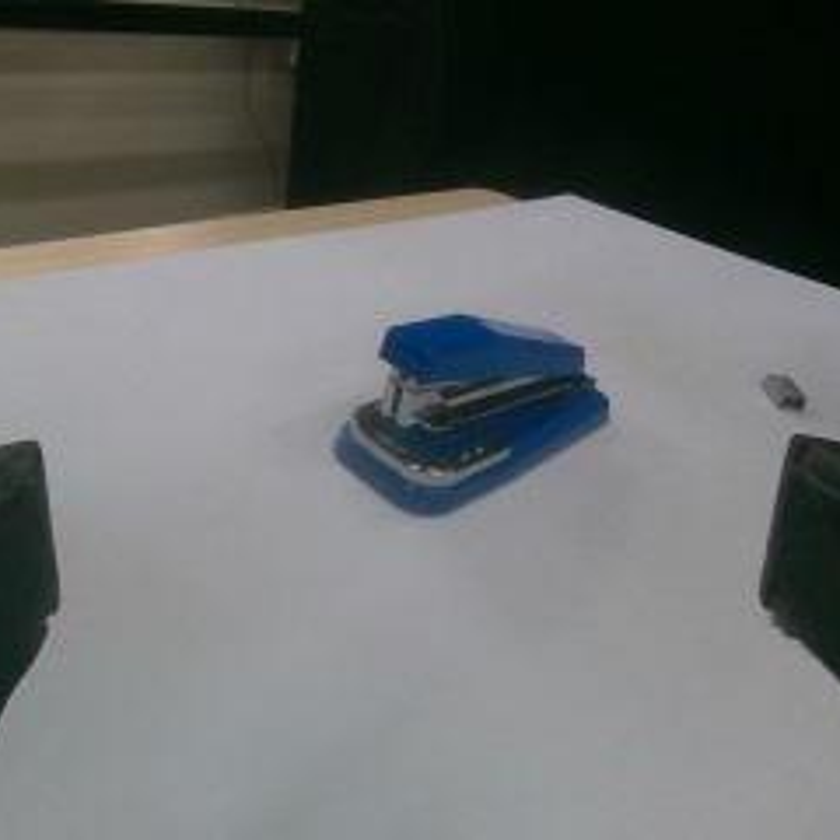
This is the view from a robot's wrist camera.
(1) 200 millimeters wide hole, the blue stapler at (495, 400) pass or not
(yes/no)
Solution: Yes
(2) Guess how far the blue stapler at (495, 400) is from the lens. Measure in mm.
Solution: 308 millimeters
